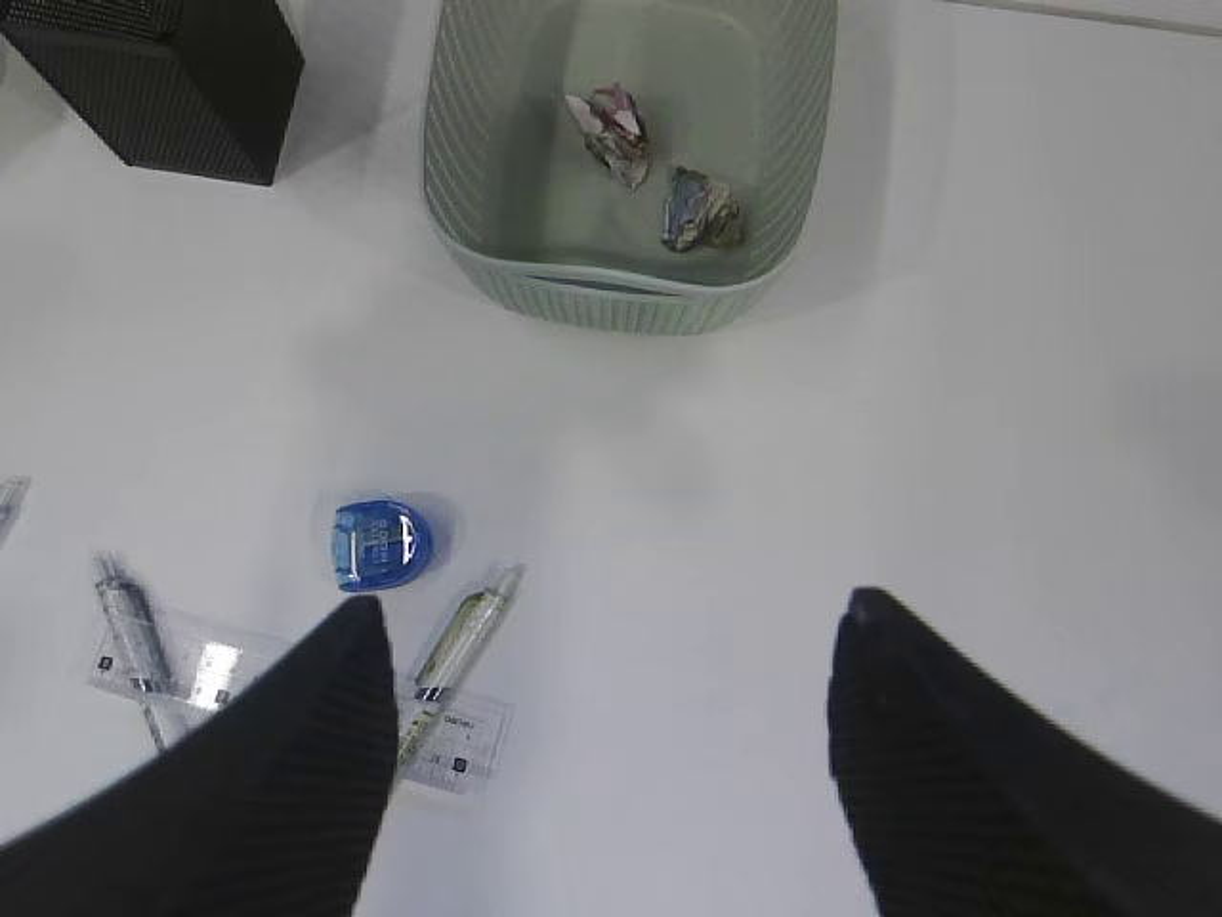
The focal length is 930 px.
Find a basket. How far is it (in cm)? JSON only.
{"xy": [728, 77], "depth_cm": 46.6}
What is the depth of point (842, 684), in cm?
11.3
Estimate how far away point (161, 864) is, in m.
0.066
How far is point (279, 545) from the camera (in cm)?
40.9
